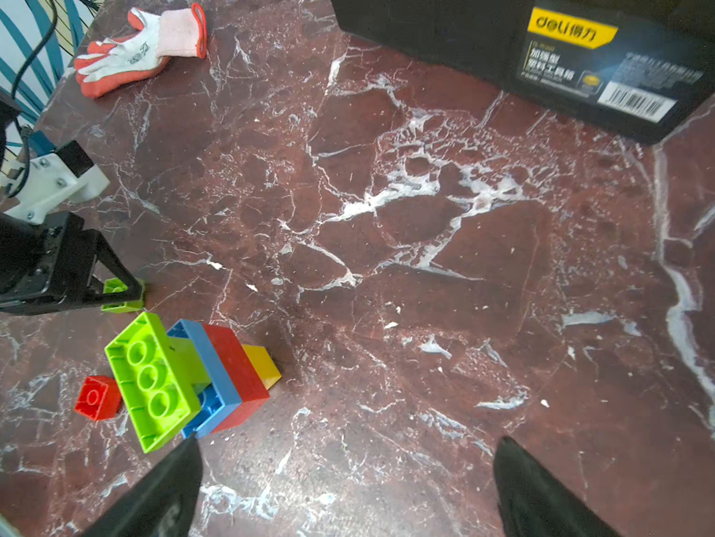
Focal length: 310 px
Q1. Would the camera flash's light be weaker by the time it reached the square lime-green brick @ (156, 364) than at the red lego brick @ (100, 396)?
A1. no

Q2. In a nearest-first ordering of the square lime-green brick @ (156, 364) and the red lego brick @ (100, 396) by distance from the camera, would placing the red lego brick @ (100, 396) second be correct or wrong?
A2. correct

